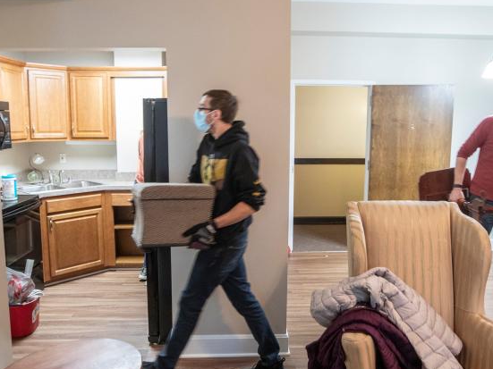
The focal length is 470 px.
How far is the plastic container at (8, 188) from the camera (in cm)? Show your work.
Endpoints: (8, 174), (9, 201)
True size ≈ 21.4 cm
Apparent size = sqrt((9 - 8)^2 + (201 - 174)^2) = 27 px
Distance = focal length * true size / apparent size = 470 * 21.4 / 27 = 372.5 cm
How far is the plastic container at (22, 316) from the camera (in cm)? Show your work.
Endpoints: (39, 297), (13, 341)
True size ≈ 32.8 cm
Apparent size = sqrt((39 - 13)^2 + (341 - 297)^2) = 51 px
Distance = focal length * true size / apparent size = 470 * 32.8 / 51 = 302.3 cm
